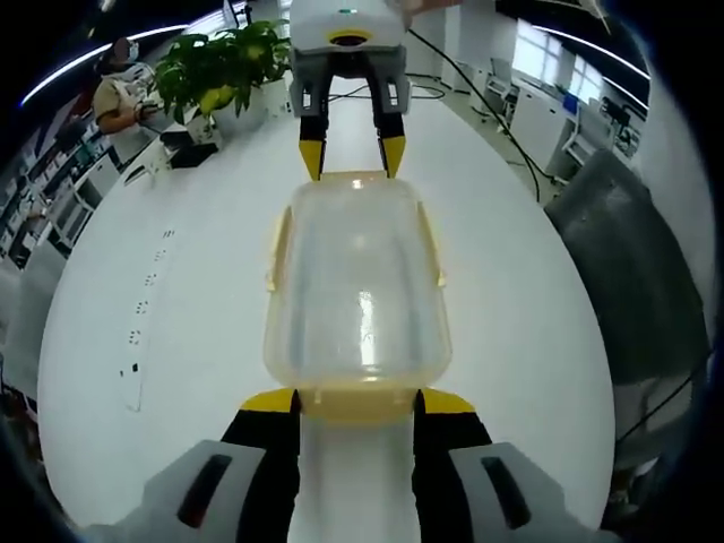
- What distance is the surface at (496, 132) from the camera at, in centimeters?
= 217.3
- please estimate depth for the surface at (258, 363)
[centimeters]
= 18.7
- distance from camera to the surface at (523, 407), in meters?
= 0.154
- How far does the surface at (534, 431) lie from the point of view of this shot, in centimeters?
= 14.0
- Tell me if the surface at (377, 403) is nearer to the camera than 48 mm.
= No
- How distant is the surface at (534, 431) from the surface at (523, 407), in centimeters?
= 3.0
